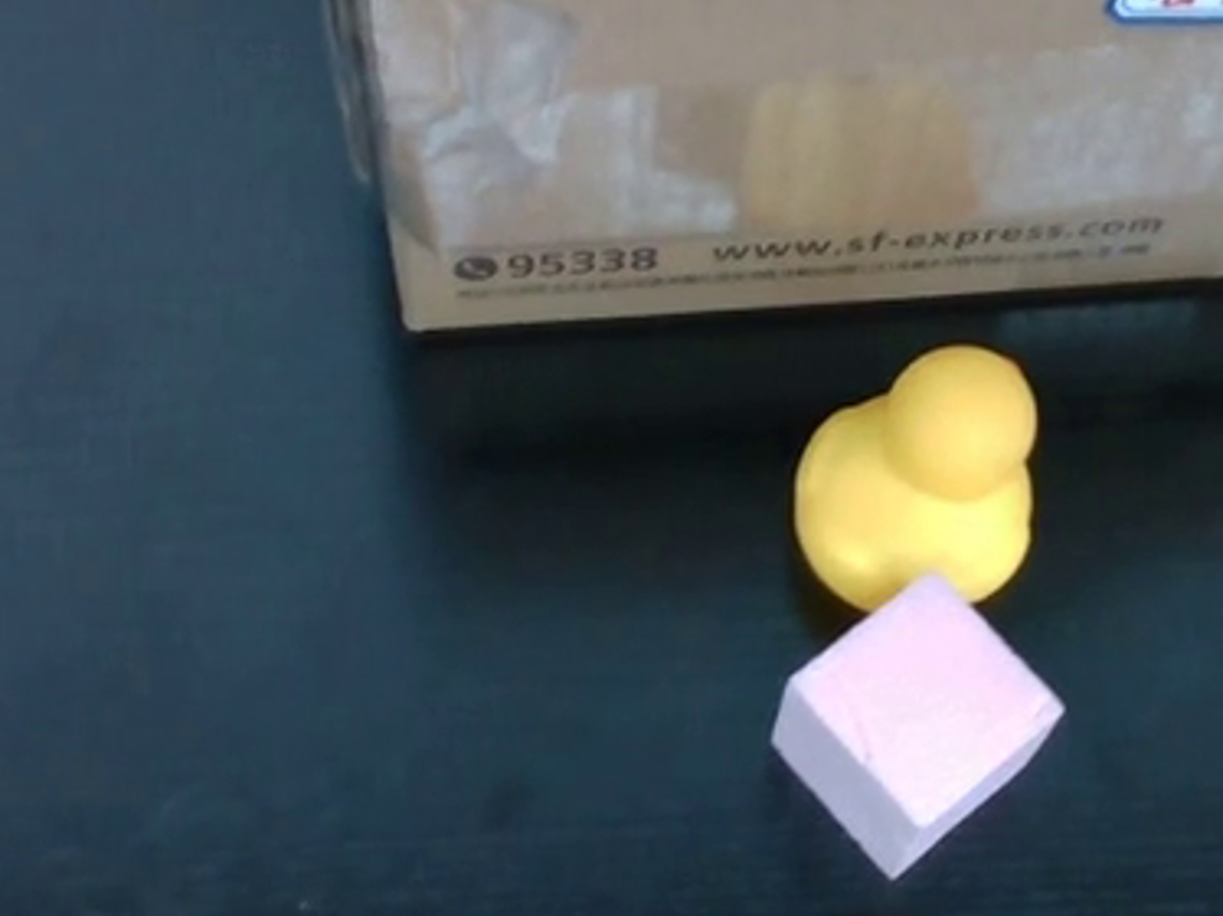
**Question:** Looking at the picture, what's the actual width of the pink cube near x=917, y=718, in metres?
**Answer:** It's about 0.048 m across.

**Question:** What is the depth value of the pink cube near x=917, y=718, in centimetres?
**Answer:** Looks like 35.5 cm.

